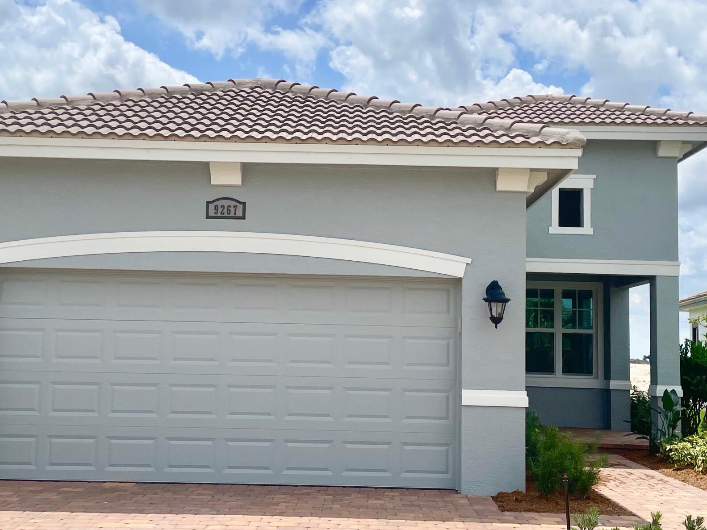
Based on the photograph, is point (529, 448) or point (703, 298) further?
point (703, 298)

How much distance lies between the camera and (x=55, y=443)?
401 inches

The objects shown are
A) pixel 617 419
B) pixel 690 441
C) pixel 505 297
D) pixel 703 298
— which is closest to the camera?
pixel 505 297

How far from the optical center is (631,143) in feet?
53.0

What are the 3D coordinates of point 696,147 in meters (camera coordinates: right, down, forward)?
(6.16, -2.12, 16.17)

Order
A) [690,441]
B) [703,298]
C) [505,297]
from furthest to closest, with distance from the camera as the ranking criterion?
1. [703,298]
2. [690,441]
3. [505,297]

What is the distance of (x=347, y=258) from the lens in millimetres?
10095

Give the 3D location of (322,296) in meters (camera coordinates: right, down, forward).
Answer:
(-0.36, 0.36, 10.31)

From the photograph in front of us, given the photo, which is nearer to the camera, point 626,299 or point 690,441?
point 690,441

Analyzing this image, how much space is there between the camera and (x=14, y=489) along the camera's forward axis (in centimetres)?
967

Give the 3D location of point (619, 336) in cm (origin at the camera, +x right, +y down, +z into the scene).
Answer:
(505, 135, 1714)

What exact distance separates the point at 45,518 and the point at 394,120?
5.87 metres

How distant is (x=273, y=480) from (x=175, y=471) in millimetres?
1117

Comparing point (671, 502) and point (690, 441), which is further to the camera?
point (690, 441)

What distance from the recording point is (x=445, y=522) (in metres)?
8.59

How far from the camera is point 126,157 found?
9777mm

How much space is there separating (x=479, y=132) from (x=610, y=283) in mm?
8159

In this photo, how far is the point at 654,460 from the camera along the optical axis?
14076 mm

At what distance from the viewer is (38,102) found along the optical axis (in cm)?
1105

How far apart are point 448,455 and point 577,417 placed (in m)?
7.73

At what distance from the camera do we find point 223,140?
31.9 feet

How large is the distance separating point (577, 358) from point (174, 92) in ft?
31.4

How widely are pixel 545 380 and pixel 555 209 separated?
3.35 metres
